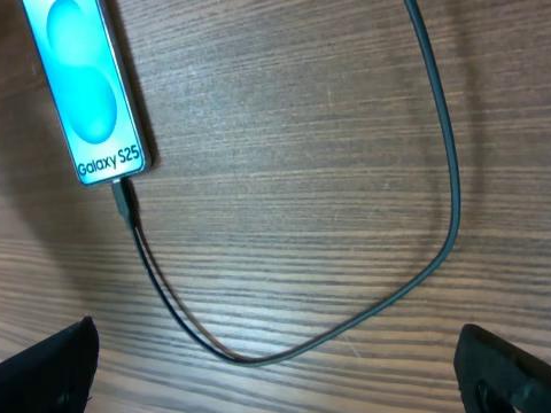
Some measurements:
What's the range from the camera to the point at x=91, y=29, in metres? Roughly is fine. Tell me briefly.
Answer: Measured from the camera, the point at x=91, y=29 is 0.23 metres away.
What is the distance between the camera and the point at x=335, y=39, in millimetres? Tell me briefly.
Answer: From the viewpoint of this photo, the point at x=335, y=39 is 181 millimetres away.
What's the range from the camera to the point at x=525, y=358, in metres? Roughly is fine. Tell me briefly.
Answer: The point at x=525, y=358 has a depth from the camera of 0.07 metres.
